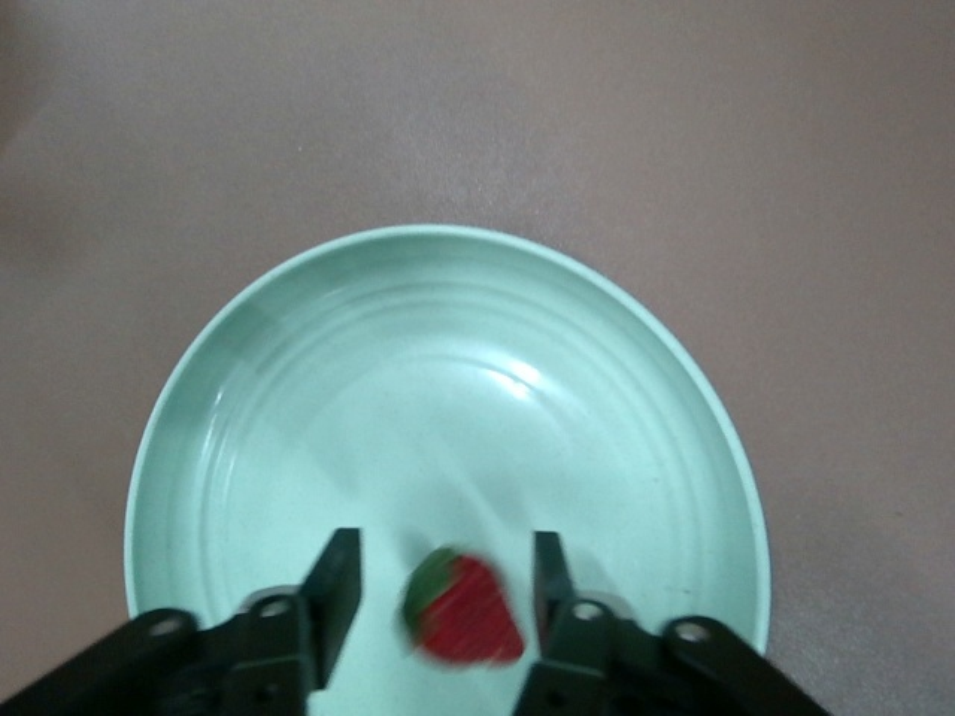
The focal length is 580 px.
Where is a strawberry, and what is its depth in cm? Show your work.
Position in the image: (466, 609)
Edges: (434, 552), (475, 663)
Span in the image = √((475 − 434)² + (663 − 552)²) = 118 px
Physical span ≈ 3.4 cm
Distance = focal length × physical span ÷ span in the image = 580 × 3.4 ÷ 118 = 16.7 cm
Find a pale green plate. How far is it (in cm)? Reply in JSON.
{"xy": [448, 373], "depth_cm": 19.5}
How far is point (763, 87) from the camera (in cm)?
18.2
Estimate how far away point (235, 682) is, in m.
0.088
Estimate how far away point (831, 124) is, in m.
0.178
